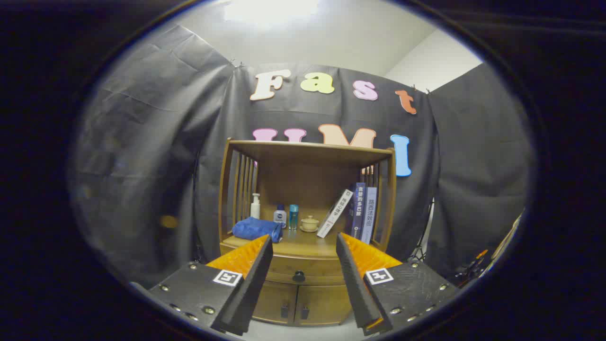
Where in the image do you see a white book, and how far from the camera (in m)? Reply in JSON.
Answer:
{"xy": [334, 213], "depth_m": 0.599}

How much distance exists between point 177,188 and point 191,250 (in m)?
0.407

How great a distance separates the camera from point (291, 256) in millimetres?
409

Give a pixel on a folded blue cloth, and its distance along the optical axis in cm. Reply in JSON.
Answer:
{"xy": [256, 229], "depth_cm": 49.9}

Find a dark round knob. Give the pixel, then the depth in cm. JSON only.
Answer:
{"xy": [298, 275], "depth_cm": 35.5}

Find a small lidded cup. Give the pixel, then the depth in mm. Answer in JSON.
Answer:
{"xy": [310, 223], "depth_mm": 657}

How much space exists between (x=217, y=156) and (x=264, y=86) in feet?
2.114

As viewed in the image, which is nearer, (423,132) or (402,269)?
(402,269)

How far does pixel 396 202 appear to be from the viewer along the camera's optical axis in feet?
2.734

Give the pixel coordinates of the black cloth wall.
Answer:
(142, 166)

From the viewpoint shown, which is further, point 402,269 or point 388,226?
point 388,226

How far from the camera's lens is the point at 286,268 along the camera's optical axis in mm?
393

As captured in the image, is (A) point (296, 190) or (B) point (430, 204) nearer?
(A) point (296, 190)

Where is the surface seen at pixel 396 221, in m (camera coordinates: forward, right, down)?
(0.832, 0.570, 0.325)

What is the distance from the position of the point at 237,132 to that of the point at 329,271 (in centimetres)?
91.7

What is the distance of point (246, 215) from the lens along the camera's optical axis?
64.9 cm

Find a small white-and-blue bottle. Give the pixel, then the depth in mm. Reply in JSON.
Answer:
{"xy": [280, 216], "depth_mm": 701}

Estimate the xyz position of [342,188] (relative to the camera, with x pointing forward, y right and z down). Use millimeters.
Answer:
(786, 184, 68)

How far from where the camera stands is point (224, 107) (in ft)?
2.593

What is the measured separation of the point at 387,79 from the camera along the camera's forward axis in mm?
973

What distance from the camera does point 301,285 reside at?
14.96 inches

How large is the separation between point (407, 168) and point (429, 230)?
645mm

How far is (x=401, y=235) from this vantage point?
85.5 cm
